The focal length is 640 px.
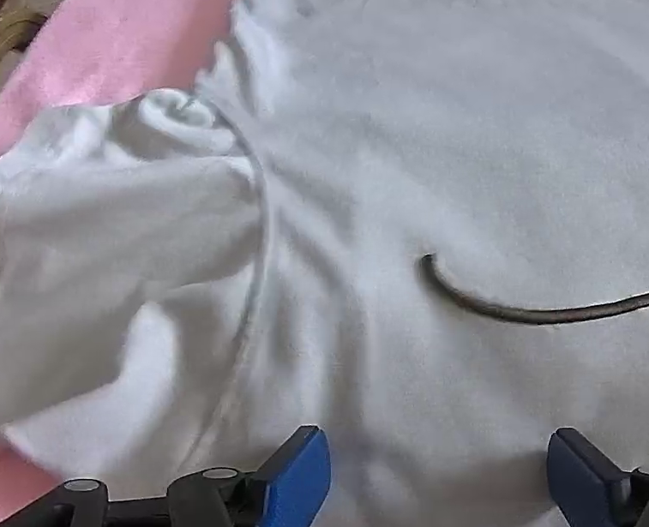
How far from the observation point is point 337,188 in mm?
200

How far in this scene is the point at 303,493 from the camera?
11.8 cm

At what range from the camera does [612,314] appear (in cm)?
16.1

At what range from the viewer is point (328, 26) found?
261 mm

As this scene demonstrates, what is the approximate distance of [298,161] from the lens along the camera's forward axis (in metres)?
0.209

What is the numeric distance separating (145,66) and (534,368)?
215mm

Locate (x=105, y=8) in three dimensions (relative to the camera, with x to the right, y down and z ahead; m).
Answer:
(-0.125, -0.140, 0.318)

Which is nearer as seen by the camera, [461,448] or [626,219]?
[461,448]

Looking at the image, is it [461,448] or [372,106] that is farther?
[372,106]

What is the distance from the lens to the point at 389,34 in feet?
0.820

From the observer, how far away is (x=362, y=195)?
19.7cm

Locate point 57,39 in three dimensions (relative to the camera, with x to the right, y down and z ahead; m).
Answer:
(-0.147, -0.119, 0.308)

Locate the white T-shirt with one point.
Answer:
(514, 103)

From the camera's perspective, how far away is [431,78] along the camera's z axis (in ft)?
0.747

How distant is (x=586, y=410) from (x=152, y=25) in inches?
10.39

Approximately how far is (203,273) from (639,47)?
0.191 metres

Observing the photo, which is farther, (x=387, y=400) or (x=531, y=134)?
(x=531, y=134)

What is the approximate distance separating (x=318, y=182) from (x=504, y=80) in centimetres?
8.2
